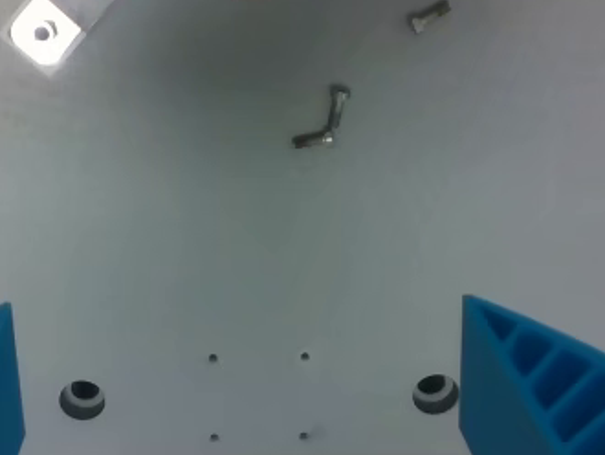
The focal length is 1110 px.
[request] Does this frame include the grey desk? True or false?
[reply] True.
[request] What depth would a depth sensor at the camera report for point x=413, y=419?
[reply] That's 17.8in.
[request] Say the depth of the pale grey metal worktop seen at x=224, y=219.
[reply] 16.3in.
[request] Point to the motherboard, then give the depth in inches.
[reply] This photo doesn't show any motherboard.
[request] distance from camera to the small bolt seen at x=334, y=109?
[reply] Close to 15.7in.
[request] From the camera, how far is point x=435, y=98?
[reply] Its depth is about 15.9in.
